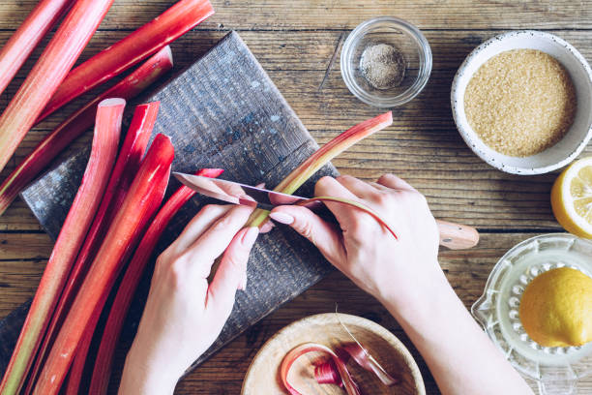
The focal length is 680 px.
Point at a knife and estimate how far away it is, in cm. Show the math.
Pixel: (278, 197)
Edges: (173, 174), (478, 241)
Apparent span = √((478 - 173)² + (241 - 174)²) = 312 px
Real span ≈ 20.0 cm
Depth = focal length × real span / apparent span = 680 × 20.0 / 312 = 43.6 cm
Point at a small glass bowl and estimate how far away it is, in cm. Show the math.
Pixel: (402, 45)
Edges: (341, 68), (430, 53)
Apparent span = √((430 - 341)² + (68 - 53)²) = 90 px
Real span ≈ 6.6 cm
Depth = focal length × real span / apparent span = 680 × 6.6 / 90 = 49.9 cm
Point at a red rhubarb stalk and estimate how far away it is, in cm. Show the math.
Pixel: (103, 218)
Edges: (25, 392), (153, 102)
Apparent span = √((153 - 25)² + (392 - 102)²) = 317 px
Real span ≈ 21.1 cm
Depth = focal length × real span / apparent span = 680 × 21.1 / 317 = 45.3 cm
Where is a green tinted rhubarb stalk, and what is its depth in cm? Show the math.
Pixel: (324, 159)
Edges: (249, 222), (390, 111)
Apparent span = √((390 - 249)² + (222 - 111)²) = 179 px
Real span ≈ 11.9 cm
Depth = focal length × real span / apparent span = 680 × 11.9 / 179 = 45.2 cm
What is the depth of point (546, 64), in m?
0.48
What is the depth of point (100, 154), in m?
0.45
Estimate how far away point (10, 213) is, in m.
0.50
